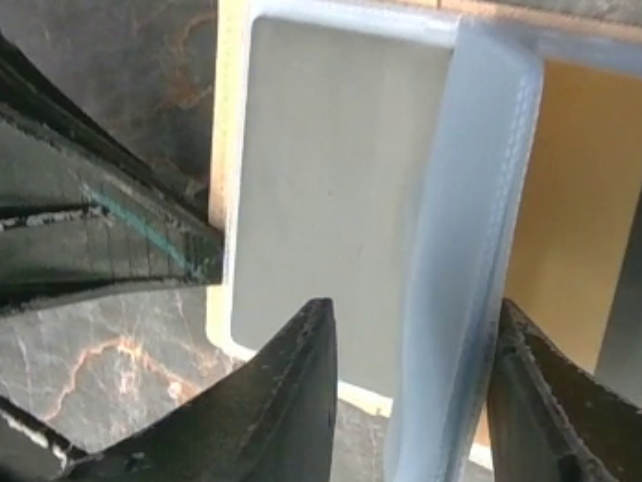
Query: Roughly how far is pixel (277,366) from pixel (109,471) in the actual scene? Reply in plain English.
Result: Best guess: 37 millimetres.
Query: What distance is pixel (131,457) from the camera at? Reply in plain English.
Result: About 80 millimetres from the camera.
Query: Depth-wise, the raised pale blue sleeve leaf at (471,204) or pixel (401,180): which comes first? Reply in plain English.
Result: Closer: the raised pale blue sleeve leaf at (471,204)
